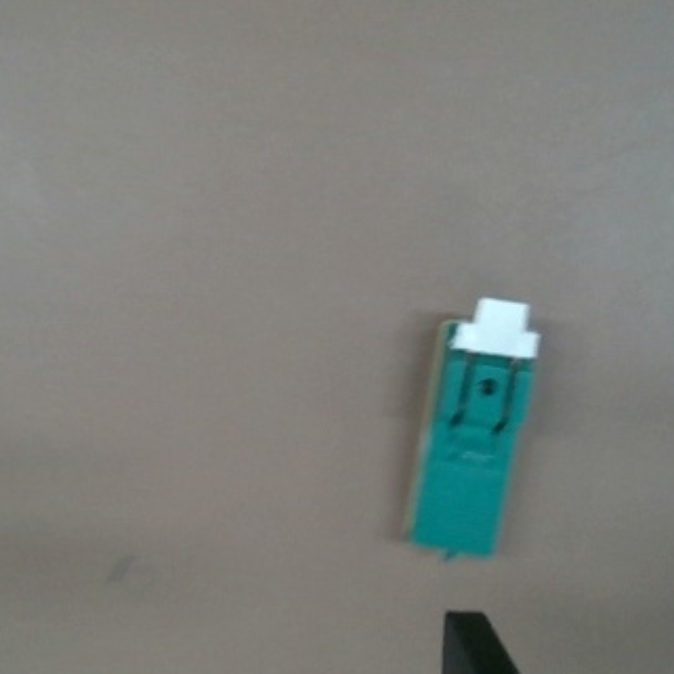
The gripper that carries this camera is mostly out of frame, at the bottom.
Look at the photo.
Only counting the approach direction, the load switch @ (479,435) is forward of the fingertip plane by 0.255 m.
